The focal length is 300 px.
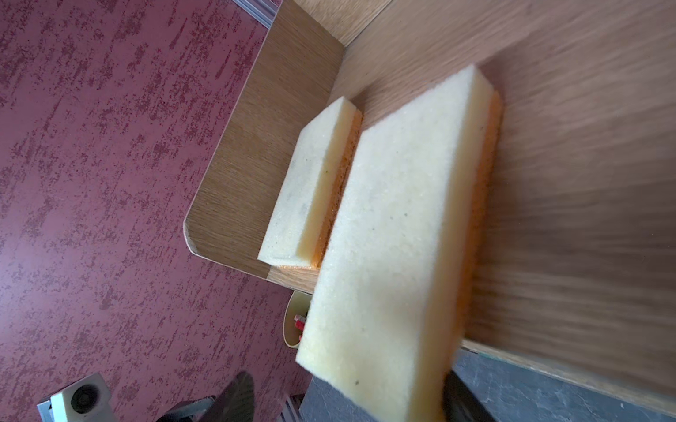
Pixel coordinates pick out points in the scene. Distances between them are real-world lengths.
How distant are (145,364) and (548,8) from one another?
77.2 centimetres

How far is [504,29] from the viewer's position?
5.35 inches

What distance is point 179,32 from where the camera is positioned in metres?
0.58

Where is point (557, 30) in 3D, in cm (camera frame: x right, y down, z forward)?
(8.2, -6.3, 11.3)

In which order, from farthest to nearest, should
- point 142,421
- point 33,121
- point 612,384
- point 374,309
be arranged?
point 142,421
point 33,121
point 374,309
point 612,384

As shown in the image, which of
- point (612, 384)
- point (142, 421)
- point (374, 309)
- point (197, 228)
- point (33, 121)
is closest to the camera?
point (612, 384)

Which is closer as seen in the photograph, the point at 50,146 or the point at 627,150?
the point at 627,150

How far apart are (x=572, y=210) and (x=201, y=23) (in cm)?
69.8

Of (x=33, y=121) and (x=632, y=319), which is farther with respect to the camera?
(x=33, y=121)

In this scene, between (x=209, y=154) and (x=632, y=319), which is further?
(x=209, y=154)

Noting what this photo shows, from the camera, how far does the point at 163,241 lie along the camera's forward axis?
59.4cm

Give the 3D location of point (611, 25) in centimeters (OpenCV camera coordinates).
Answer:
(8.8, -5.6, 9.6)

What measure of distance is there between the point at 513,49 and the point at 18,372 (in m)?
0.81

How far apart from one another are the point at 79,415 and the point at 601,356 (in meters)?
0.37

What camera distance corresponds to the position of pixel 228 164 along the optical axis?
25.7cm

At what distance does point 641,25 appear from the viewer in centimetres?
8.9

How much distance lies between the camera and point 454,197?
3.85 inches

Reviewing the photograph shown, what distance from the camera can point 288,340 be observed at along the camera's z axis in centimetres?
54.9

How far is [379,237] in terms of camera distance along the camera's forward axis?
118 mm

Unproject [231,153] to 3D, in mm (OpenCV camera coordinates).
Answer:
(-93, -46, 259)

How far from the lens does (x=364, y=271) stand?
0.385ft

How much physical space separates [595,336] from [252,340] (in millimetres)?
724
